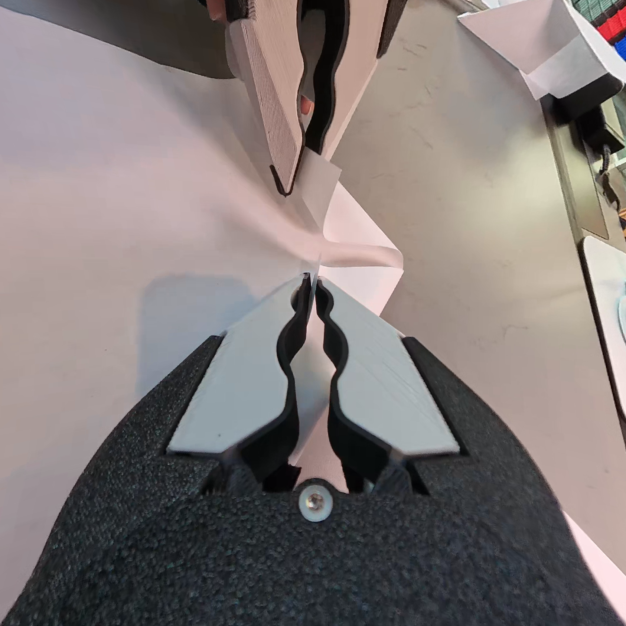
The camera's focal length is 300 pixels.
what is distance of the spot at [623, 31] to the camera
3307 millimeters.
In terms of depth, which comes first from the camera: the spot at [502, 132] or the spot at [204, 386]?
The spot at [204, 386].
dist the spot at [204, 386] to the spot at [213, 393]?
4 millimeters.
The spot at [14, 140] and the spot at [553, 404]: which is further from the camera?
The spot at [553, 404].
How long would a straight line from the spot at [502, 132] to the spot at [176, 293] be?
379 millimeters.
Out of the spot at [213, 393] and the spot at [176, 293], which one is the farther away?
The spot at [176, 293].
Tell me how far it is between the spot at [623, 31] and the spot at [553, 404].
5500 millimeters.
